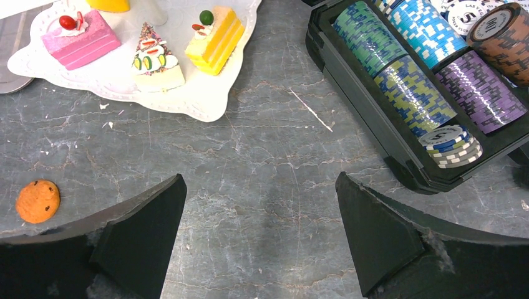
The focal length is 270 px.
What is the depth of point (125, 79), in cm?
30.1
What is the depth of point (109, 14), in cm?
33.1
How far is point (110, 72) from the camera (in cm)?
30.6
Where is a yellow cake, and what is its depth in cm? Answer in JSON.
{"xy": [212, 45], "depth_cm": 27.4}
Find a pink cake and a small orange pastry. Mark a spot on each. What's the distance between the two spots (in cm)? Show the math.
Pink cake: pixel (76, 50), depth ≈ 29.0 cm
Small orange pastry: pixel (39, 197), depth ≈ 26.8 cm
Offset in the image plane ≈ 15.8 cm
Depth offset = 29.0 − 26.8 = 2.2 cm
Straight-line distance = √(offset in the image plane² + depth offset²) = √(15.8² + 2.2²) = 16.0 cm
